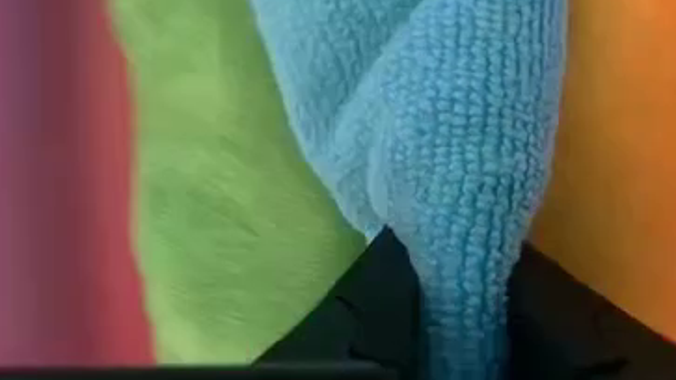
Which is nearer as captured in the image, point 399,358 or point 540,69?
point 399,358

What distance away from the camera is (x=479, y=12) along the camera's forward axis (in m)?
0.089

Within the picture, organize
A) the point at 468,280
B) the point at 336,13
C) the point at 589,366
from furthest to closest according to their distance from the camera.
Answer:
the point at 336,13
the point at 468,280
the point at 589,366

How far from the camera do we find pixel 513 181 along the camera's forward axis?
8.4 centimetres

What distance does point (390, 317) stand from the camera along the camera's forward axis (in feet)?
0.225

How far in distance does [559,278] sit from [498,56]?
1.31 inches

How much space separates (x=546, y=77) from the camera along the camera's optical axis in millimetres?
89

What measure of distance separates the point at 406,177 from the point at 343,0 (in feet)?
0.127

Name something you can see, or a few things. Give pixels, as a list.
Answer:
- green towel (218, 159)

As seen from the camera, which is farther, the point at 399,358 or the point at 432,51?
the point at 432,51

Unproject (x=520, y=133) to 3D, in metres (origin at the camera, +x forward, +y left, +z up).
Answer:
(0.086, -0.027, 0.008)

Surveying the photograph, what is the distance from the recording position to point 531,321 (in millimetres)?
69

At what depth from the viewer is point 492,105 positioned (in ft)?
0.282

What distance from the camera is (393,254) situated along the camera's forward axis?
0.086 metres

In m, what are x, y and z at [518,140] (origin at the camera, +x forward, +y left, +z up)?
(0.086, -0.026, 0.007)

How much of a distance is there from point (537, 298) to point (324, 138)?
0.054 metres

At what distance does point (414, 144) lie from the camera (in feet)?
0.289
